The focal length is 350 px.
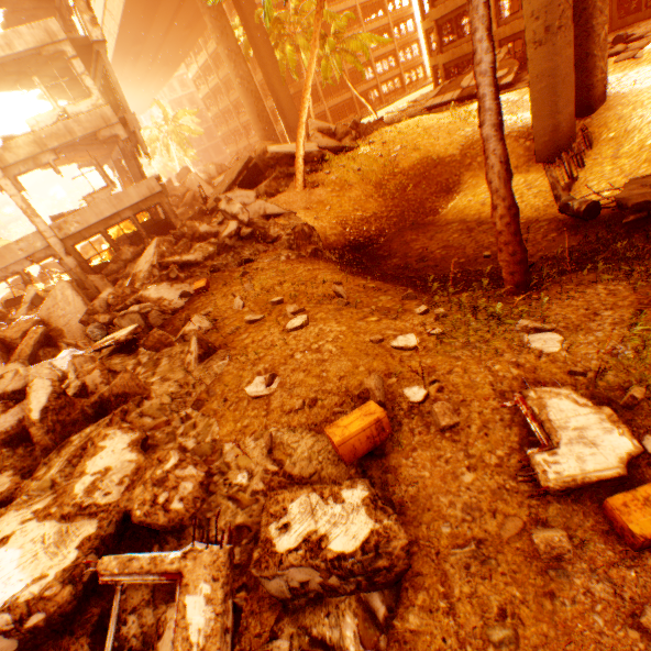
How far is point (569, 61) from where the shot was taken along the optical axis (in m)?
13.4

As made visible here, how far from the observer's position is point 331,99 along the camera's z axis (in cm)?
4646

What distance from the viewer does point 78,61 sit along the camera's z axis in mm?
14147

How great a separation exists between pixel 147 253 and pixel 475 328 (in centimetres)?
1278

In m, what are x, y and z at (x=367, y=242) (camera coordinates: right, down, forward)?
(1.73, -3.38, 14.31)

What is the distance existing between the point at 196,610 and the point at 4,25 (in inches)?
1071

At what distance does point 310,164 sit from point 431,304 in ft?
46.5

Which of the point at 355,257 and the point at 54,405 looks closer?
the point at 54,405

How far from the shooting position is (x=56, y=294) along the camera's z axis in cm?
1443

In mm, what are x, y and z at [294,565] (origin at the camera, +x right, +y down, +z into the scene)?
(-293, 2261, 3309)

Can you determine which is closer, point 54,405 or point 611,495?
point 611,495

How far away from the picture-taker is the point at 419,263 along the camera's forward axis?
11.5 m

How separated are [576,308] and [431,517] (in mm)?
3946

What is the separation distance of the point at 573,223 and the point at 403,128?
15.0 metres

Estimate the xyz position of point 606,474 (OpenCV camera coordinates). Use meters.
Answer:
(2.59, 1.37, 3.21)

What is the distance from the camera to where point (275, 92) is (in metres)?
31.1

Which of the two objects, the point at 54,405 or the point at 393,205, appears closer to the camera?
the point at 54,405

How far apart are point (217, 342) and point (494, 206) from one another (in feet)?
20.2

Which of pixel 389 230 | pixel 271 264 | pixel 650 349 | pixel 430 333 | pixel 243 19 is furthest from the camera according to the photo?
pixel 243 19

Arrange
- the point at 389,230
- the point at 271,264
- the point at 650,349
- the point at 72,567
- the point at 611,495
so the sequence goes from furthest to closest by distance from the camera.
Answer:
the point at 389,230 > the point at 271,264 > the point at 650,349 > the point at 72,567 > the point at 611,495

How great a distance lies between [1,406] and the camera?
6.66 meters

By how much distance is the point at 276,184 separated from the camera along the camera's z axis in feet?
59.3

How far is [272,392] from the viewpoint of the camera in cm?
580
